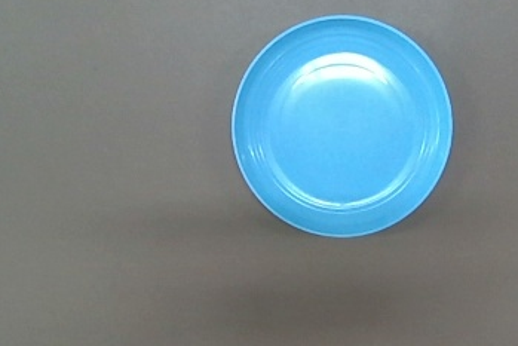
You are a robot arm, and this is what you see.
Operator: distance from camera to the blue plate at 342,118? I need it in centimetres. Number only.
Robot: 53.0
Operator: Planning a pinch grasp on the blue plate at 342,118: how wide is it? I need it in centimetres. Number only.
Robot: 19.6
